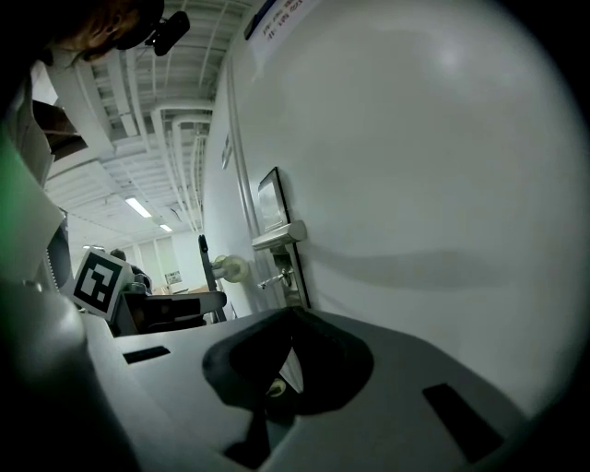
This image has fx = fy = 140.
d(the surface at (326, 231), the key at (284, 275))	5.2 inches.
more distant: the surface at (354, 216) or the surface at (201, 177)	The surface at (201, 177).
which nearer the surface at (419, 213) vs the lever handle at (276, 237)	The surface at (419, 213).
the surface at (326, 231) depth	7.0 inches.
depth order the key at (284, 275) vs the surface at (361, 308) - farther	The key at (284, 275).
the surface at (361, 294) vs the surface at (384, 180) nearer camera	The surface at (384, 180).
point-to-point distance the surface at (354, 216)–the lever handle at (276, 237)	3.5 inches.
